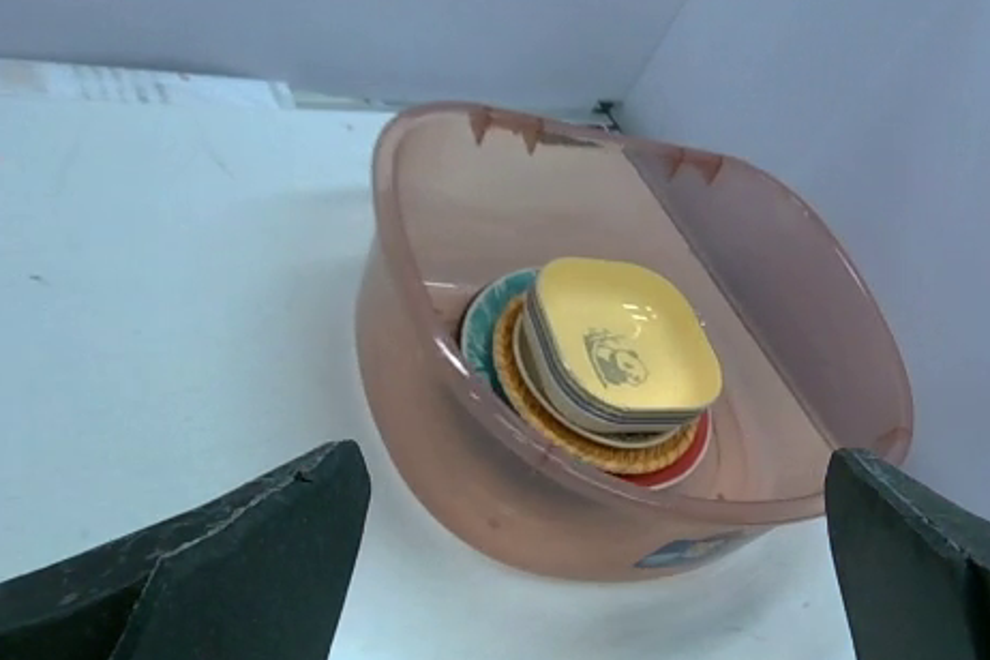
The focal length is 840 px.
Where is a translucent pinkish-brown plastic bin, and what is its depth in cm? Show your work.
Position in the image: (489, 191)
Edges: (356, 323), (908, 383)
Span in pixels = √((908 − 356)² + (383 − 323)²) = 555 px
True span ≈ 41.3 cm
Distance from the camera = focal length × true span / span in pixels = 840 × 41.3 / 555 = 62.5 cm
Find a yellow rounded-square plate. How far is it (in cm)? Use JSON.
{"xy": [626, 335], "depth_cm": 65.2}
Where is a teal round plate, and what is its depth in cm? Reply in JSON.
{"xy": [478, 320], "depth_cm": 63.8}
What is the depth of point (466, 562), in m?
0.555
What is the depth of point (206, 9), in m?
0.673
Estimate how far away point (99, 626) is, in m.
0.077
